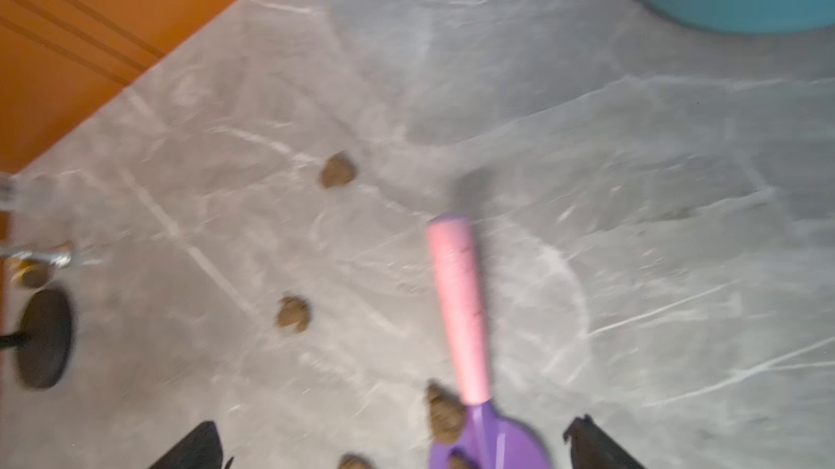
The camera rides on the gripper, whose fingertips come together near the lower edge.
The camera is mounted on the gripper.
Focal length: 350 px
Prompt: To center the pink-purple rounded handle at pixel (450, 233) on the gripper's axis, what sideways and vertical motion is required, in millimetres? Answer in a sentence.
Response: In its own frame, the gripper should go toward the pink-purple rounded handle by 29 millimeters right and 2 millimeters up.

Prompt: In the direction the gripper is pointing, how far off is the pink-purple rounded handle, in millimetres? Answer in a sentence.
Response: The forward distance from the fingertips along the tool axis to the pink-purple rounded handle is 118 millimeters.

